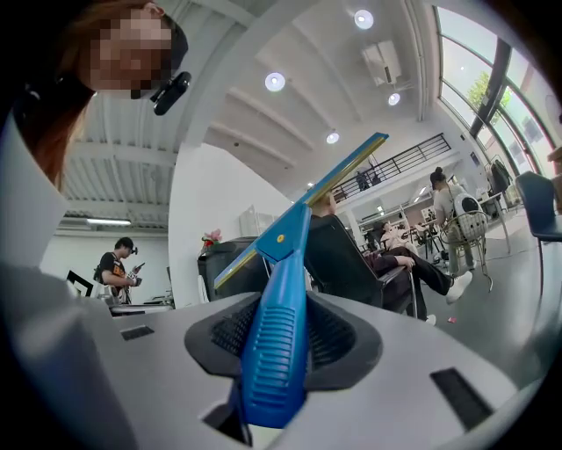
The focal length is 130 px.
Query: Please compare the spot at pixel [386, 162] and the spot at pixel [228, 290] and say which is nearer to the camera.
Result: the spot at pixel [228, 290]
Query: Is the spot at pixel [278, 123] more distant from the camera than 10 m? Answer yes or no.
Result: no
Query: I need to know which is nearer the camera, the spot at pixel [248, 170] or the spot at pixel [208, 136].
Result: the spot at pixel [248, 170]
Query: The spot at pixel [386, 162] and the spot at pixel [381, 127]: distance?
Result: 1.57 m
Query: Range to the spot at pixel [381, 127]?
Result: 4.19 m
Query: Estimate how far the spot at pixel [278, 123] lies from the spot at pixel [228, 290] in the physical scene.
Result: 6.03 m
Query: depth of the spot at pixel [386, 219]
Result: 5.29 m
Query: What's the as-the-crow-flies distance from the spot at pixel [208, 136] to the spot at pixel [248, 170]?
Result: 2.97 m
